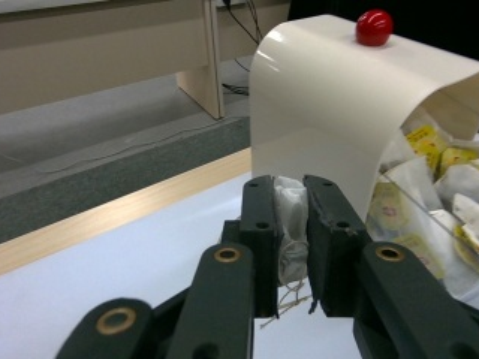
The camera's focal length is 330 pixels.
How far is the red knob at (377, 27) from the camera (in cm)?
24.5
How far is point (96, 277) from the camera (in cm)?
33.3
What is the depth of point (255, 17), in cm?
161.0
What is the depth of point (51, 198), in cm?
138.1
